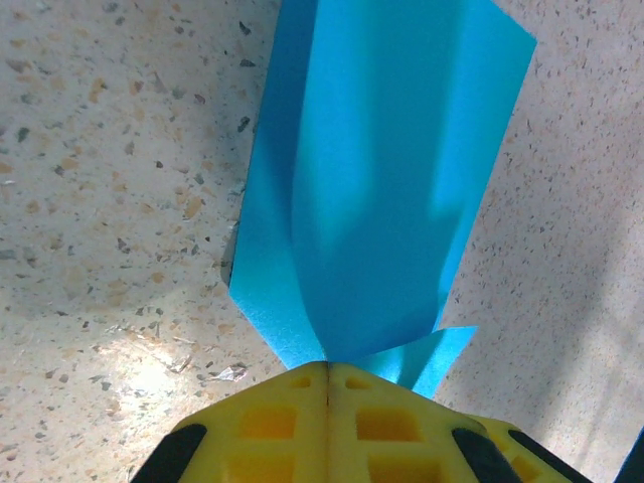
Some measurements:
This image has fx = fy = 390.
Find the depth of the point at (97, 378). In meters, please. 0.098 m
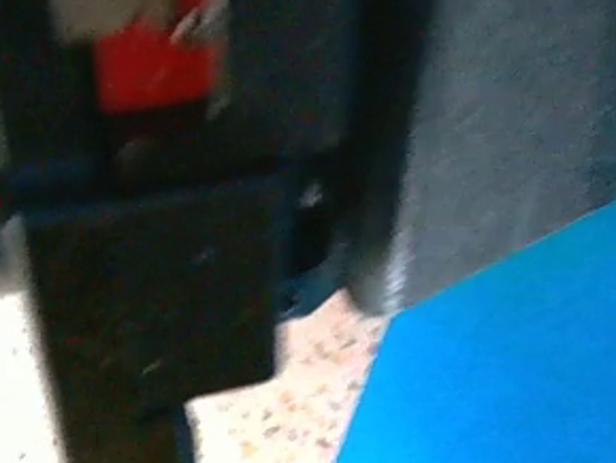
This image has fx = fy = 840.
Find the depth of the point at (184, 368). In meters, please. 0.061 m
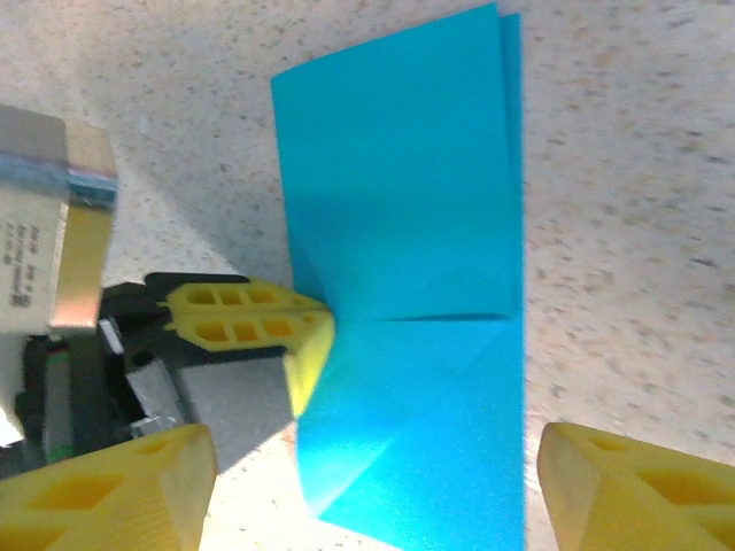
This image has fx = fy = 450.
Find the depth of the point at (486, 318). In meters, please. 0.153 m
